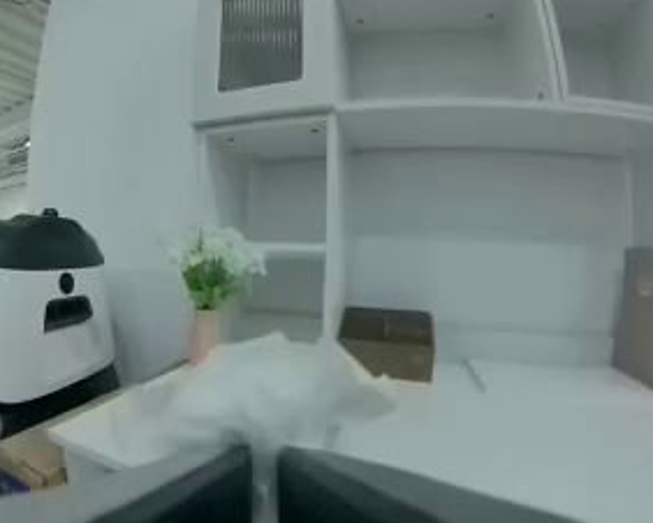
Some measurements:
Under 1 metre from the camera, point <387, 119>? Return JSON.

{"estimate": true}

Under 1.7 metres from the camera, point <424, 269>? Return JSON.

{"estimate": true}

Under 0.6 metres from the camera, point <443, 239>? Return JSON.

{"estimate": false}

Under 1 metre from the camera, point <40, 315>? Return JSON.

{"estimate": true}

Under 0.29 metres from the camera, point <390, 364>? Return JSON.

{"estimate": false}

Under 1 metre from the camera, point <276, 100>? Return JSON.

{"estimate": true}

